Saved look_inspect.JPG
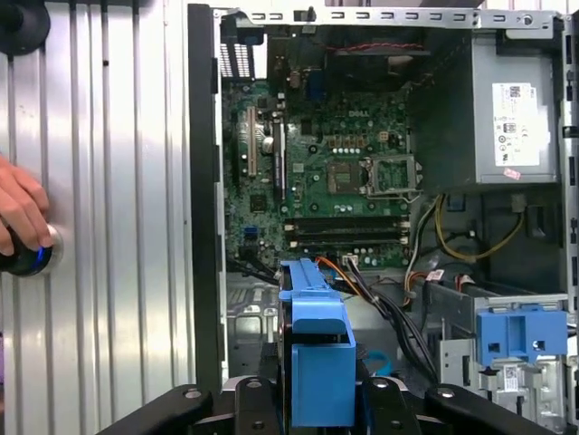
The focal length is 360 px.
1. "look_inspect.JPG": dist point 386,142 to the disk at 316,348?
399 millimetres
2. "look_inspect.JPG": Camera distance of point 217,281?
303 millimetres
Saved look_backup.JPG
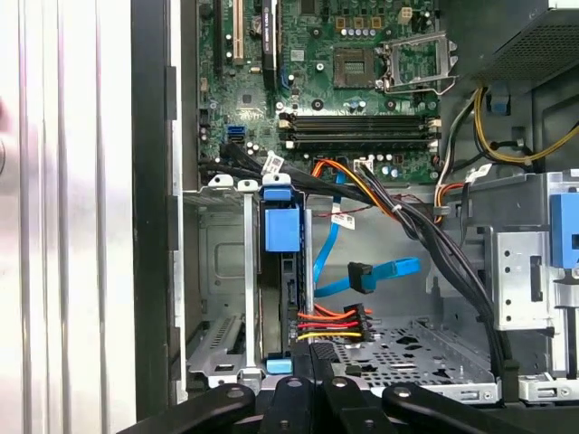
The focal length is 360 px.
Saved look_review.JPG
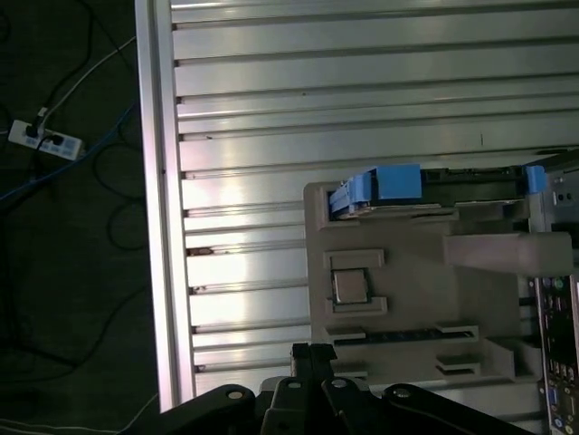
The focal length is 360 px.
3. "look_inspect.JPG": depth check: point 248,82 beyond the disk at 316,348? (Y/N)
Y
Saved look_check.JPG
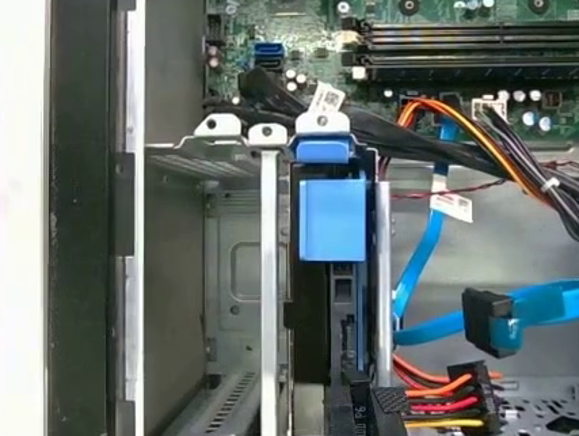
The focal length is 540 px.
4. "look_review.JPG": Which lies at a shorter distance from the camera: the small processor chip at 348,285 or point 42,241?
the small processor chip at 348,285
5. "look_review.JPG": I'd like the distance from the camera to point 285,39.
382 millimetres
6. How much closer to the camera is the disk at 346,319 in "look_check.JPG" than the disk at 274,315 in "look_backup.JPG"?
48 millimetres
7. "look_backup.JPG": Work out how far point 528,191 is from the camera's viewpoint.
239 millimetres
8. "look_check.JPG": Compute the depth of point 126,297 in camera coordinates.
170 millimetres
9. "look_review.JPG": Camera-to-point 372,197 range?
218 millimetres
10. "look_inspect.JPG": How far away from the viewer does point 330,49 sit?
338 millimetres
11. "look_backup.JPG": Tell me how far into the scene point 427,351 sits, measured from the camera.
300 millimetres
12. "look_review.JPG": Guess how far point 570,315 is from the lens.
324 millimetres
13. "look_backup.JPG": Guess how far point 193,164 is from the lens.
327 millimetres
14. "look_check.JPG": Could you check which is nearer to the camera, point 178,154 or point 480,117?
point 178,154
